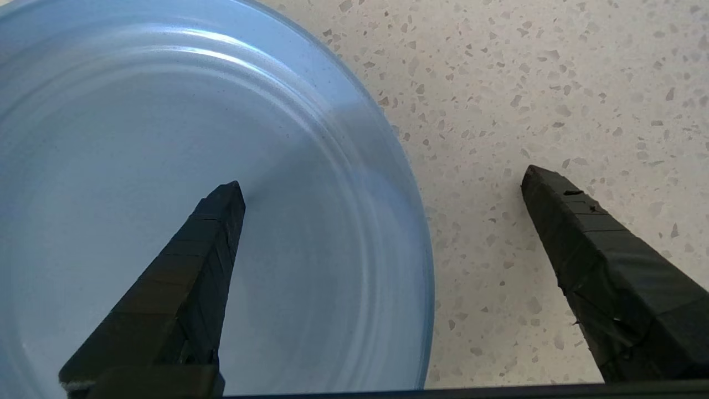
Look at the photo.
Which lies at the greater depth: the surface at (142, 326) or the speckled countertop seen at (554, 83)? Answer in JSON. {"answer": "speckled countertop seen at (554, 83)"}
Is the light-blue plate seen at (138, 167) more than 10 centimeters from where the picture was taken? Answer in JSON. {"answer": true}
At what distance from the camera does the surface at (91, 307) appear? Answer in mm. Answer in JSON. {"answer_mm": 133}
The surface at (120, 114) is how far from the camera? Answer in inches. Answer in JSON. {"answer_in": 5}
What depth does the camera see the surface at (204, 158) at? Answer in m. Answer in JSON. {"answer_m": 0.13}
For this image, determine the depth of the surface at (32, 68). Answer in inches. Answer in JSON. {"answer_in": 5}
